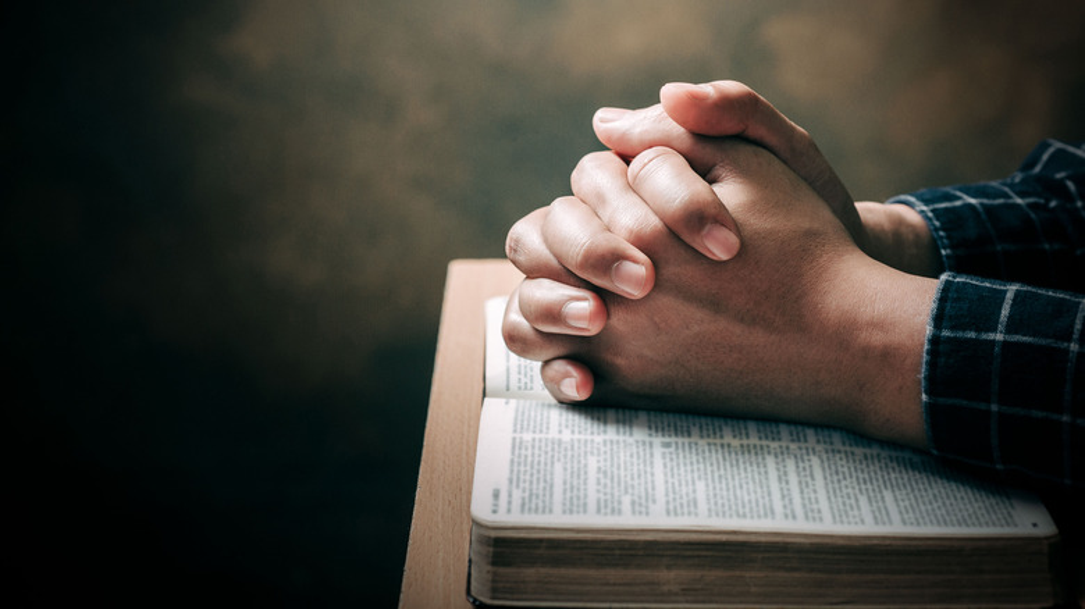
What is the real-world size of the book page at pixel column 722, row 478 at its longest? about 20.0 cm
